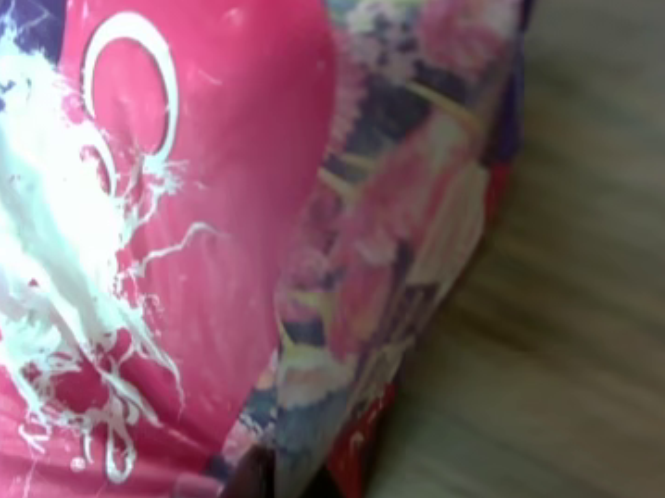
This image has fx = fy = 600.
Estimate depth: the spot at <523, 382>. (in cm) Approximately 13 cm.
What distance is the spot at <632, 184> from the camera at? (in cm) Maybe 12 cm.
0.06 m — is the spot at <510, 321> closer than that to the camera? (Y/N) N
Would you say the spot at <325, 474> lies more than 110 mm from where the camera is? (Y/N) N
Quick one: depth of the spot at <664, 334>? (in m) 0.12 m, roughly.
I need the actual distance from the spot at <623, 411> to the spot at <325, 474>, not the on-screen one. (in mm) About 70 mm.
